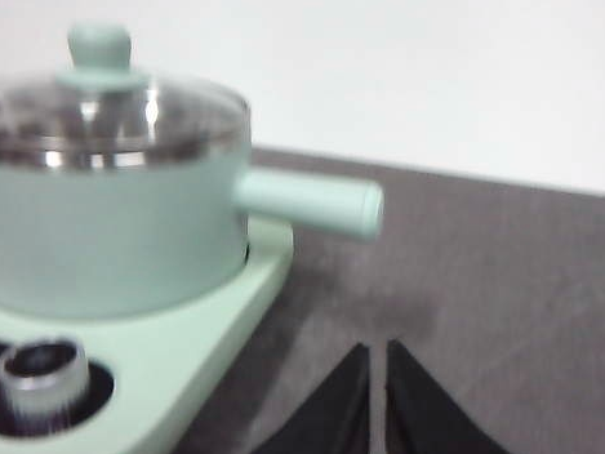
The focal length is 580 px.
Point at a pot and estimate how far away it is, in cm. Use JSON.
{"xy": [109, 186], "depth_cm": 27.0}
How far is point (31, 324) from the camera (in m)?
0.29
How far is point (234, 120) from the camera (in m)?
0.33
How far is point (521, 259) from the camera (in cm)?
53.0
